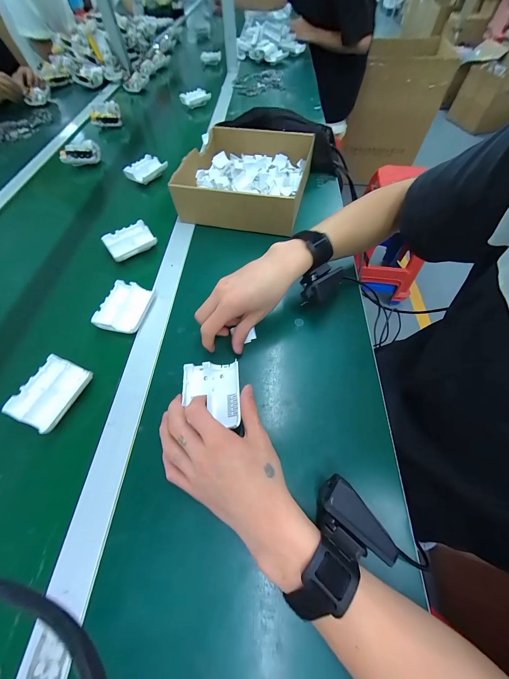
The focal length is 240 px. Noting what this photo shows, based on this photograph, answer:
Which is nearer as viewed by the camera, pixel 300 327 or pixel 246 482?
pixel 246 482

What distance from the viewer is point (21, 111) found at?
784 mm

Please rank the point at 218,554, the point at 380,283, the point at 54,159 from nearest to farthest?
the point at 218,554 → the point at 54,159 → the point at 380,283

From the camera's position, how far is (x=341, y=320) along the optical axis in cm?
36.5

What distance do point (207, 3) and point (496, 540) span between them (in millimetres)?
1967

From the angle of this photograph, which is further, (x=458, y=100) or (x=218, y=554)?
(x=458, y=100)

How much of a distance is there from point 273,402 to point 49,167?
0.79 metres

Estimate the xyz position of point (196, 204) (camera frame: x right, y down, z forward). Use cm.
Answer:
(-10.1, -23.8, 42.8)

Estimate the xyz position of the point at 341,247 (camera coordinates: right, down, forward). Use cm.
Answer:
(12.8, -13.6, 35.8)

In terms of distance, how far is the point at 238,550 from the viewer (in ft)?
0.77

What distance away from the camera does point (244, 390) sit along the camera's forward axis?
0.28 m

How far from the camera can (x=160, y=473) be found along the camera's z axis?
272mm

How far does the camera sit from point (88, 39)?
863 mm

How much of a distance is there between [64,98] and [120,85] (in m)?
0.21

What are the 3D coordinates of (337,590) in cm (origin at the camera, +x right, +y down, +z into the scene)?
(6.1, 18.5, 17.9)

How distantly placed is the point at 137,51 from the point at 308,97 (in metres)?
0.80

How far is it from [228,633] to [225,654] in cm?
1.2

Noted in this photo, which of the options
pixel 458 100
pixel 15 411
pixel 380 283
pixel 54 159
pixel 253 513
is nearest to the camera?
pixel 253 513

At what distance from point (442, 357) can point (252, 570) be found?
0.31 metres

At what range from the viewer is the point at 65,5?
1058 mm

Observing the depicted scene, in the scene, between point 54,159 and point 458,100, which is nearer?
point 54,159

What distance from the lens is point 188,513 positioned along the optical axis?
250 millimetres

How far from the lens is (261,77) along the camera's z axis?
856 mm
